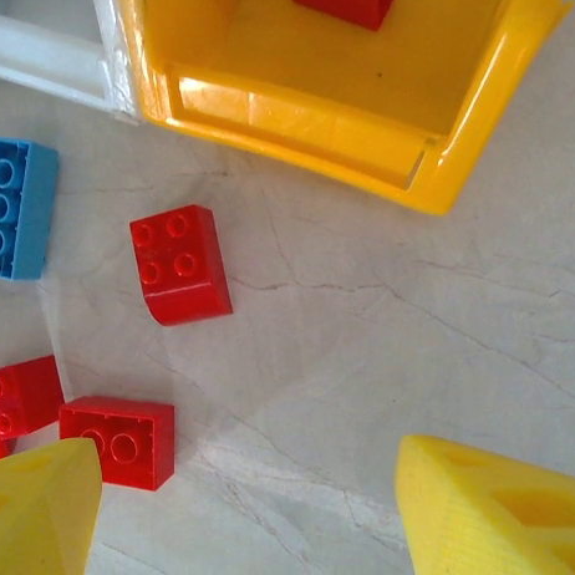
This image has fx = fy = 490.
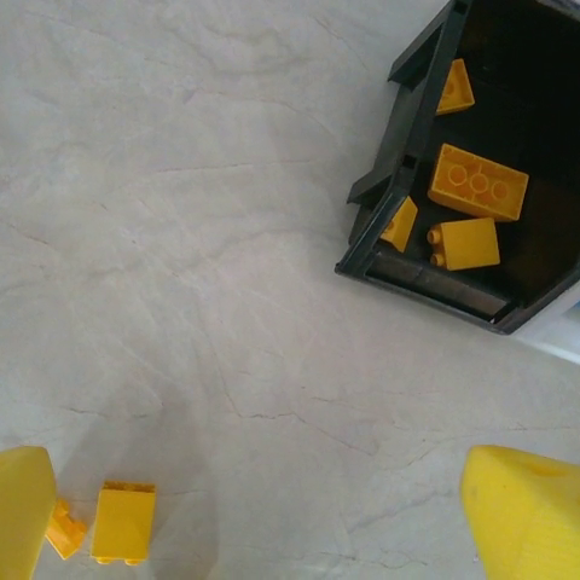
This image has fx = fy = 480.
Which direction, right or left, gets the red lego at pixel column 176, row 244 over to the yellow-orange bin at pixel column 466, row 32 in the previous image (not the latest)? Right.
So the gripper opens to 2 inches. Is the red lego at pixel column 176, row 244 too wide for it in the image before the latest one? No.
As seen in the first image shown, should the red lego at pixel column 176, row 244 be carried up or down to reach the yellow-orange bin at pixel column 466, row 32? Up.
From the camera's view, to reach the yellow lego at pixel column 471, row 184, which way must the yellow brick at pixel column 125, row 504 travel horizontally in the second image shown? Right.
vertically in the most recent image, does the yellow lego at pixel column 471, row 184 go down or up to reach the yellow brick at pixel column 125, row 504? Down.
